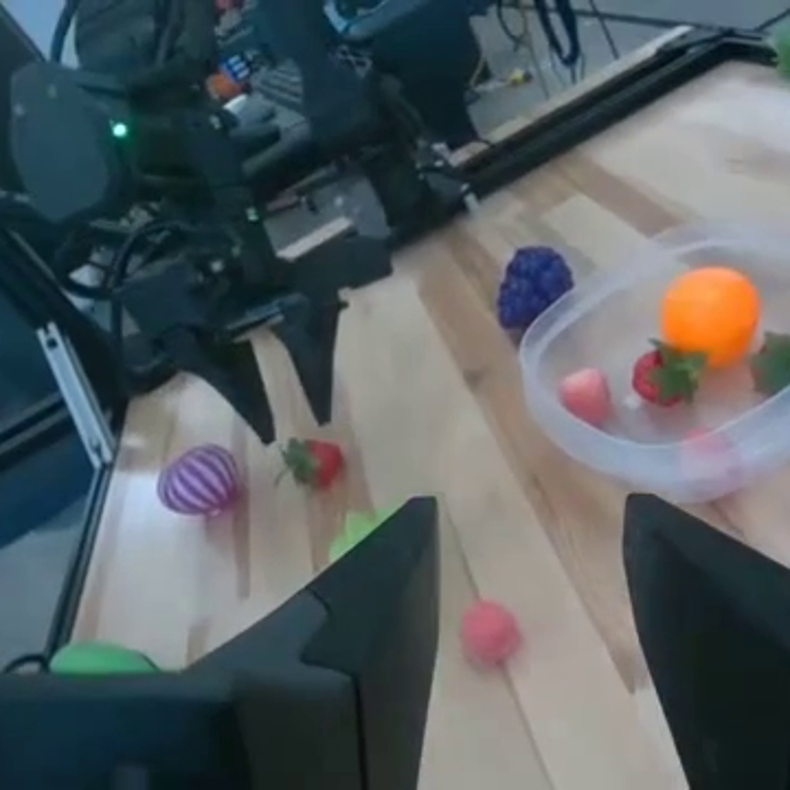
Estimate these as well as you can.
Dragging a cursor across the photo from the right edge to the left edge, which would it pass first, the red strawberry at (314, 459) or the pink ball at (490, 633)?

the pink ball

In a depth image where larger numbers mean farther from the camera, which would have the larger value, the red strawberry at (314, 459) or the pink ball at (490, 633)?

the red strawberry

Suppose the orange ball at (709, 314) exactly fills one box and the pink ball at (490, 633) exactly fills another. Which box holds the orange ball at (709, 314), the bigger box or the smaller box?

the bigger box

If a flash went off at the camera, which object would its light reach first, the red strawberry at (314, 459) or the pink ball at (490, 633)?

the pink ball

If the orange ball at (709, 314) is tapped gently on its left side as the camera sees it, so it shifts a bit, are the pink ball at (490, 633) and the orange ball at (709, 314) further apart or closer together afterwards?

further apart

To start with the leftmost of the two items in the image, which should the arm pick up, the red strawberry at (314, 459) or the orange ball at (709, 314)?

the red strawberry

